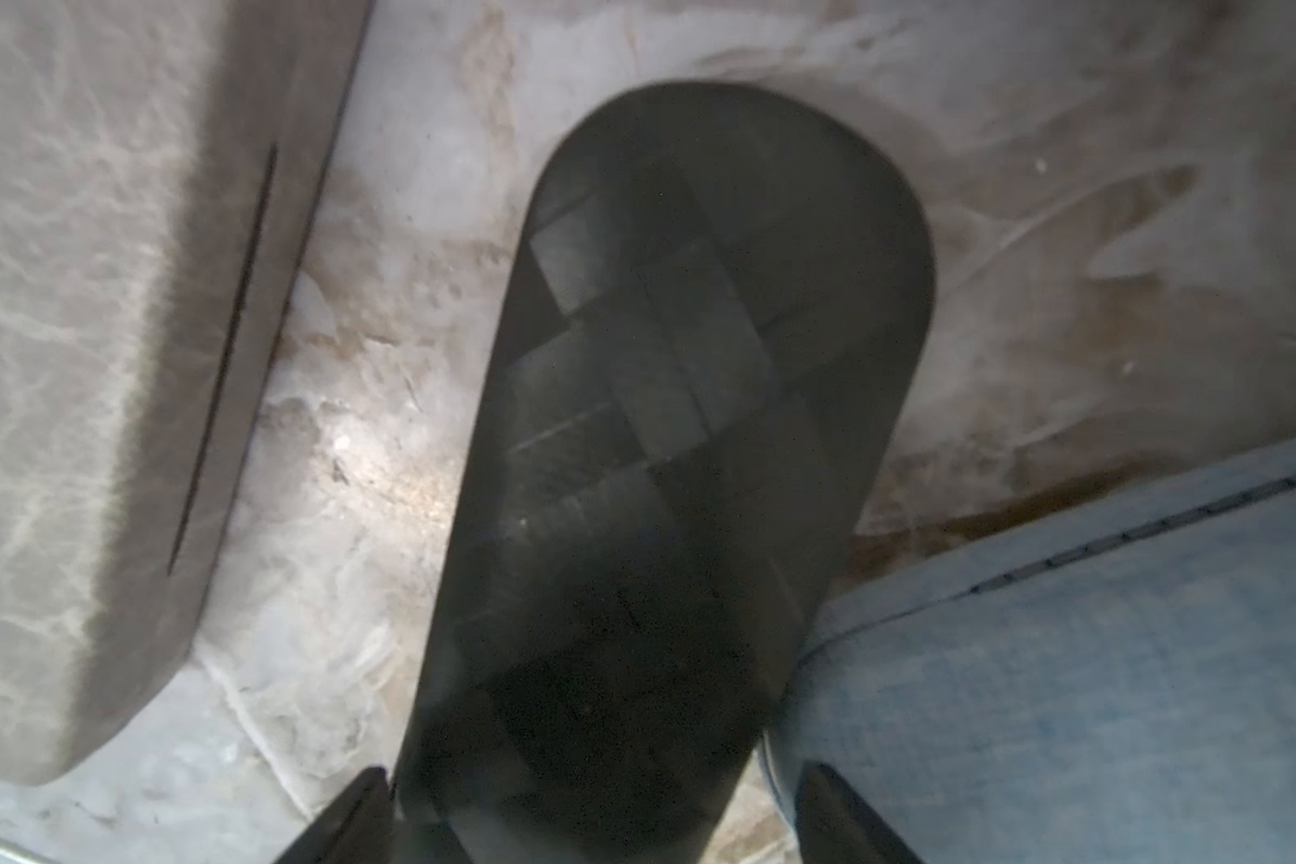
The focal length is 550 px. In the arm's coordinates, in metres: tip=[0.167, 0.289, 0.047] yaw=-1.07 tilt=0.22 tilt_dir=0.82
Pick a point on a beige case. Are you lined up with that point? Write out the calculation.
Beige case: pixel (76, 157)
Where the gripper would land: (602, 798)
Gap right in the picture ≈ -0.068 m
Gap up in the picture ≈ 0.092 m
Picture right, in the arm's axes = (cos(yaw), sin(yaw)) = (cos(-1.07), sin(-1.07)) = (0.480, -0.877)
Picture up, in the arm's axes = (-sin(yaw), cos(yaw)) = (0.877, 0.480)
Move = gap right · picture right + gap up · picture up = -0.068 · (0.480, -0.877) + 0.092 · (0.877, 0.480) = (0.048, 0.104) m
New position = tip + move = (0.167, 0.289) + (0.048, 0.104) = (0.215, 0.393) m
Distance to move = √(0.048² + 0.104²) = 0.115 m
Lined up (within 0.02 m)? 0.115 ≥ 0.02, so no
